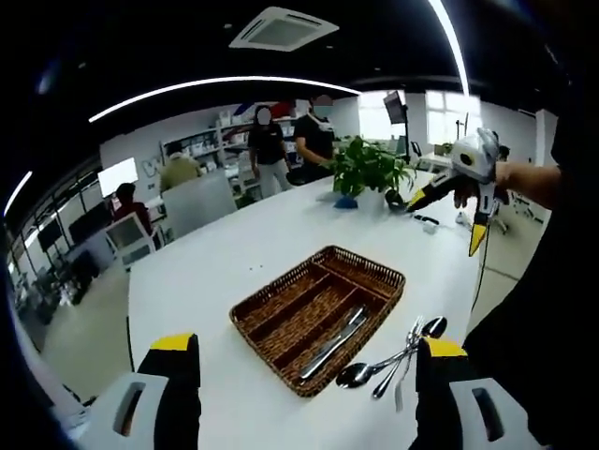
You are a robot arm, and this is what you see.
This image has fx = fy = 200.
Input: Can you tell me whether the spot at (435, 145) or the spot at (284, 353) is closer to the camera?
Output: The spot at (284, 353).
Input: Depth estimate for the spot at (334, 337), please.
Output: 37.0 cm.
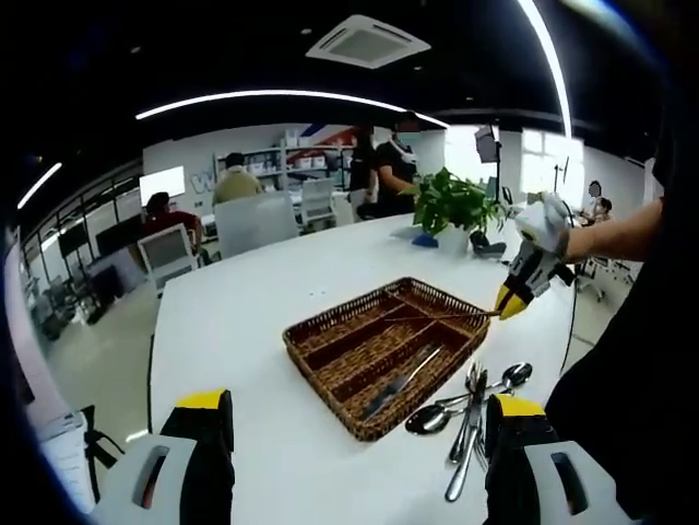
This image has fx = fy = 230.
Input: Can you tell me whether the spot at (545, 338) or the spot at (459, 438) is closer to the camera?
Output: The spot at (459, 438).
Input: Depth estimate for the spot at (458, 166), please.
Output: 470.2 cm.
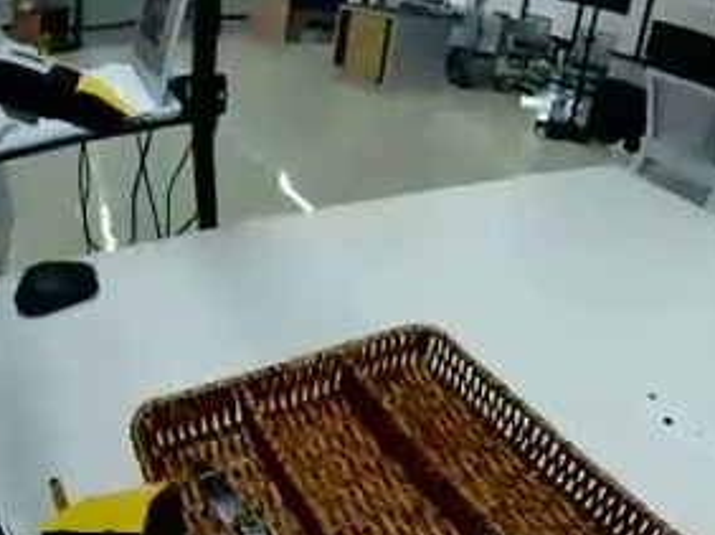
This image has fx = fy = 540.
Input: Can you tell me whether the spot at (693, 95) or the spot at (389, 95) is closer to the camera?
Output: The spot at (693, 95).
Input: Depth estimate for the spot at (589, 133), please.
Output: 420.8 cm.
